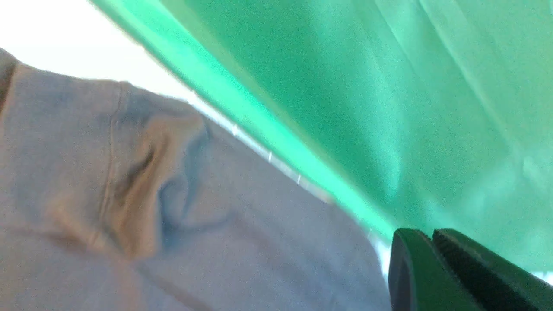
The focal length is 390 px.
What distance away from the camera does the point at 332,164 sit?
0.360 meters

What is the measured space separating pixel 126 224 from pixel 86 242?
0.94 inches

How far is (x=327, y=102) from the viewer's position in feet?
0.982

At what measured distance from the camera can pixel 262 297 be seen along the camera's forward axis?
30.4 cm

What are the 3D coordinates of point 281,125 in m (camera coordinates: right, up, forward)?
(0.002, 0.029, 0.319)

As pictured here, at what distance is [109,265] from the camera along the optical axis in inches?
8.63

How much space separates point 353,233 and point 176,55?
261mm

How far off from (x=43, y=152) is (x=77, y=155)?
0.017 m

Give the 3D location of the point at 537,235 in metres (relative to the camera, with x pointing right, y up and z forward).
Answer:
(0.287, -0.083, 0.434)

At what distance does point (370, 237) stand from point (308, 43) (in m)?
0.254

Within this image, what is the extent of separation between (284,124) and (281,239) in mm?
99

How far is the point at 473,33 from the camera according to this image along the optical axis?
0.827 feet

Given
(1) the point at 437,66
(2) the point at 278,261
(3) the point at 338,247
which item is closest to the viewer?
(1) the point at 437,66

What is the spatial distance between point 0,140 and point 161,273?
0.374 ft

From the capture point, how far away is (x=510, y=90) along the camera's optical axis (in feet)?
0.935

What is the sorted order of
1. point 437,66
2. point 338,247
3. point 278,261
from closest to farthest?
point 437,66
point 278,261
point 338,247

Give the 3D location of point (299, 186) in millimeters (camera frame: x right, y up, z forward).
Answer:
(20, -24, 361)

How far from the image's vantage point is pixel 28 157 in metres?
0.196

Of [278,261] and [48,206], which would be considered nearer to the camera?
[48,206]

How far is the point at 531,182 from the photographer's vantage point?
36.5cm

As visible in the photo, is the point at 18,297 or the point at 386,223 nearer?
the point at 18,297

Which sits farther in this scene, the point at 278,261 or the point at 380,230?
the point at 380,230

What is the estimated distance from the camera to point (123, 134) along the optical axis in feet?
0.771
